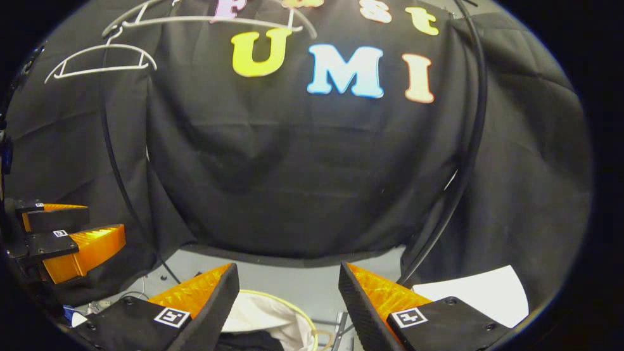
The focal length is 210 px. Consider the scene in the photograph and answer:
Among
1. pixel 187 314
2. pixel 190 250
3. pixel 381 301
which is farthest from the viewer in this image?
pixel 190 250

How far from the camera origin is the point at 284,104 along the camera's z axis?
2.740ft

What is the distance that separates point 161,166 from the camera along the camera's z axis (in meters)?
0.854

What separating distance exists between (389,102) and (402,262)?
1.132m

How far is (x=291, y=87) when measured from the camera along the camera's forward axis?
2.673 ft

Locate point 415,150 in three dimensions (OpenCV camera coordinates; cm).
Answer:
(52.9, -14.6, 92.4)

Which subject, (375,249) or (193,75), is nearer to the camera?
(193,75)

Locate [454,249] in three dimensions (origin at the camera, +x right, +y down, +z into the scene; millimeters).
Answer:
(759, 418, 794)

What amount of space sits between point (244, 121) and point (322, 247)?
0.875 meters

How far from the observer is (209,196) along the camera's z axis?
0.937 metres

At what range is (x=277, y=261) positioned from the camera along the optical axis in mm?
1114

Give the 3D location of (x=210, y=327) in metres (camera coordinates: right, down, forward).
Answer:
(-0.049, 0.088, 0.064)

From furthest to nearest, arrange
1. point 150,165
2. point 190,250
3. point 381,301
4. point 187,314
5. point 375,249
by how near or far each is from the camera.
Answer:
1. point 375,249
2. point 190,250
3. point 150,165
4. point 381,301
5. point 187,314

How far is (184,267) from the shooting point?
93.8 centimetres

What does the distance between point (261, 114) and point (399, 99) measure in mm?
639

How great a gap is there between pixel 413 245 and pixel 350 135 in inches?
36.34

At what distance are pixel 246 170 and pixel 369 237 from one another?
849 mm

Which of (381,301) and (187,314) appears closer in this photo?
(187,314)

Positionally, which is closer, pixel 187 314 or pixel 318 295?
pixel 187 314

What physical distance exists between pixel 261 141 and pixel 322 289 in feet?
3.108

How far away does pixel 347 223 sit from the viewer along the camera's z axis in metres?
1.060

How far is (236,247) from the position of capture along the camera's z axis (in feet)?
3.464

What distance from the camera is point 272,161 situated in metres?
0.900
